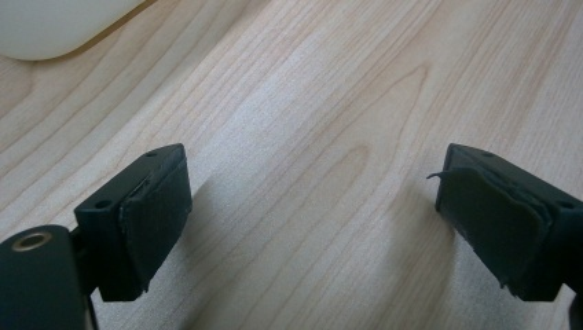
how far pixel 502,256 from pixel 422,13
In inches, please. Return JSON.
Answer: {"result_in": 4.6}
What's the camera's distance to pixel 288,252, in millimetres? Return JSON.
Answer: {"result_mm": 94}
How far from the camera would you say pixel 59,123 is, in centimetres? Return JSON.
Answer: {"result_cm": 11.3}
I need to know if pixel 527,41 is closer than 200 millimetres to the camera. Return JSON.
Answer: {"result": true}
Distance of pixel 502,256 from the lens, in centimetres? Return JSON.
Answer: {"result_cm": 6.8}
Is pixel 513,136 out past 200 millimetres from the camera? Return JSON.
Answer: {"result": false}
